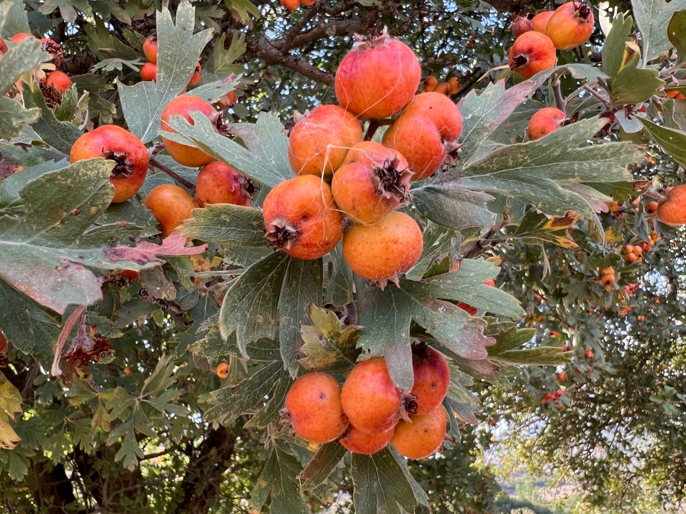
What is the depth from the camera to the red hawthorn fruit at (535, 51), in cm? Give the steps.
Edge pixels: (529, 31), (529, 78)
True size parallel to the image plane ≈ 2.2 cm
Size in the image = 78 - 31 = 47 px
Focal length ≈ 590 px
Depth = focal length * true size / size in the image = 590 * 2.2 / 47 = 27.6 cm
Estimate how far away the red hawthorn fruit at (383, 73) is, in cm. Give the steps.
Edge pixels: (384, 28), (384, 118)
True size parallel to the image plane ≈ 2.3 cm
Size in the image = 118 - 28 = 90 px
Depth = focal length * true size / size in the image = 590 * 2.3 / 90 = 15.1 cm
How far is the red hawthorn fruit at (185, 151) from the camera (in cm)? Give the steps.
Edge pixels: (189, 95), (189, 166)
True size parallel to the image plane ≈ 2.2 cm
Size in the image = 166 - 95 = 71 px
Depth = focal length * true size / size in the image = 590 * 2.2 / 71 = 18.3 cm
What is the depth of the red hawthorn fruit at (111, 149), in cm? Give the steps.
Edge pixels: (84, 133), (140, 187)
True size parallel to the image plane ≈ 2.2 cm
Size in the image = sqrt((140 - 84)^2 + (187 - 133)^2) = 78 px
Depth = focal length * true size / size in the image = 590 * 2.2 / 78 = 16.6 cm
